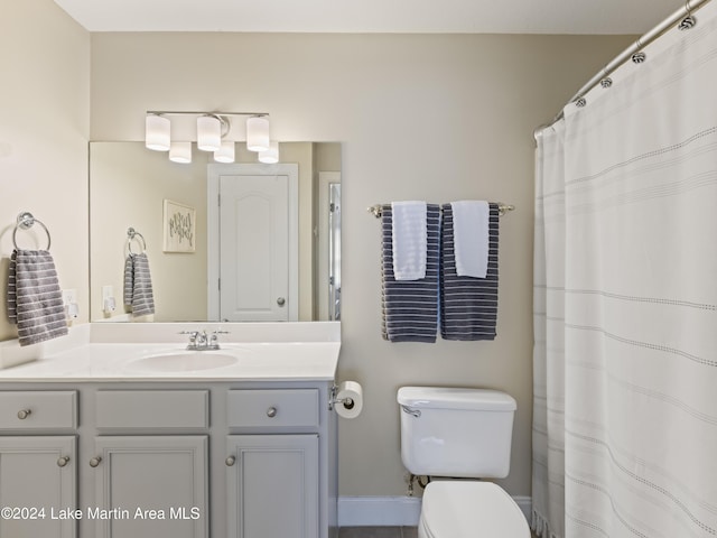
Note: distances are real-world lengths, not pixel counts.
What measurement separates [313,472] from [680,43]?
162 centimetres

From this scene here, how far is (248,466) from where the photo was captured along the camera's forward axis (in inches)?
54.1

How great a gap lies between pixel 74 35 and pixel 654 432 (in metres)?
2.69

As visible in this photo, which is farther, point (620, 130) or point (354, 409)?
point (354, 409)

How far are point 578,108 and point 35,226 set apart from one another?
7.14ft

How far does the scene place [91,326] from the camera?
1.96 meters

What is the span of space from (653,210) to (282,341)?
5.04 ft

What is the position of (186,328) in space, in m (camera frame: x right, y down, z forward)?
(-0.84, 0.29, 1.96)

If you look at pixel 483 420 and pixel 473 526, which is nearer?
pixel 473 526

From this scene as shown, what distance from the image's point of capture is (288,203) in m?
1.95

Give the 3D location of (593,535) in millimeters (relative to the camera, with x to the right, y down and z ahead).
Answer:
(810, 918, 1394)

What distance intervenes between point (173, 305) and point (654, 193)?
1.95 metres

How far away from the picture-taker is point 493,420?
174 centimetres

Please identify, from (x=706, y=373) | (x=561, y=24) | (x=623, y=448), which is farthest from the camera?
(x=561, y=24)

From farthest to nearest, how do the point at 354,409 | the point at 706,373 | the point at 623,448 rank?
the point at 354,409, the point at 623,448, the point at 706,373

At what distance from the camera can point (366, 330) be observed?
198cm

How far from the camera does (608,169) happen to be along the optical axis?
1.31 meters

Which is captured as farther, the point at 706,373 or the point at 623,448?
the point at 623,448

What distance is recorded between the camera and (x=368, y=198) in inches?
77.3

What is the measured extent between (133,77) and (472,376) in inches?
85.9

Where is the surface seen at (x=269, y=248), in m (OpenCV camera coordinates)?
(-0.43, -0.10, 1.95)

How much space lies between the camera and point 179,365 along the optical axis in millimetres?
1758

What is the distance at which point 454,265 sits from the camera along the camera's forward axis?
1830mm
